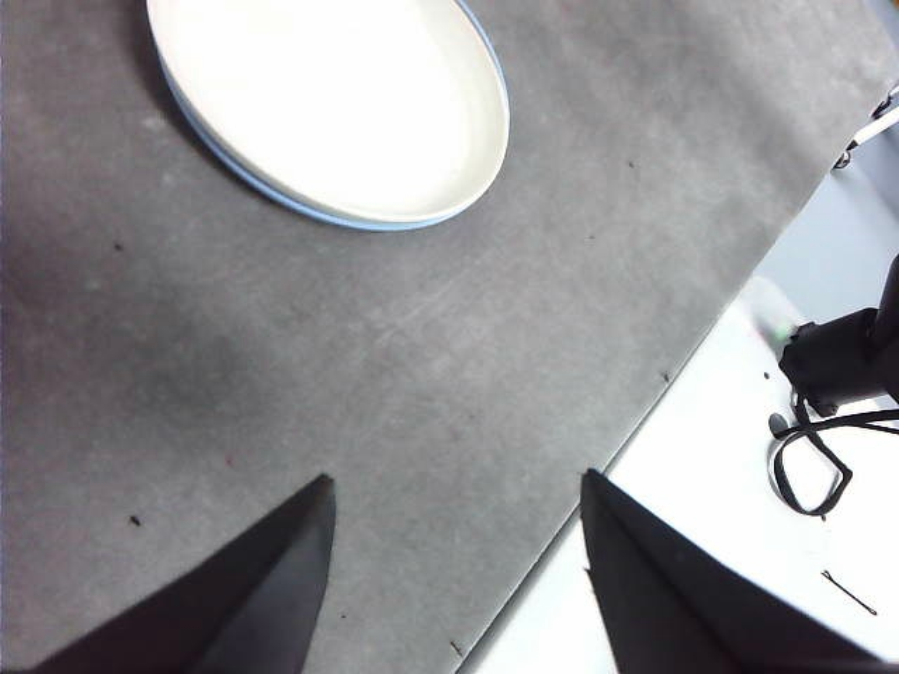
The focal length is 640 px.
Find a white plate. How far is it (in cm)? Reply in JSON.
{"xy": [339, 98], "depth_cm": 36.9}
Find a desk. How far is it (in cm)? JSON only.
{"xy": [423, 353], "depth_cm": 35.1}
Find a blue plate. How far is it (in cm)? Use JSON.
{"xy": [268, 191], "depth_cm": 32.2}
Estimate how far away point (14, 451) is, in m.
0.25
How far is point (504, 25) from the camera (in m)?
0.46
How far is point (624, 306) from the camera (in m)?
0.43
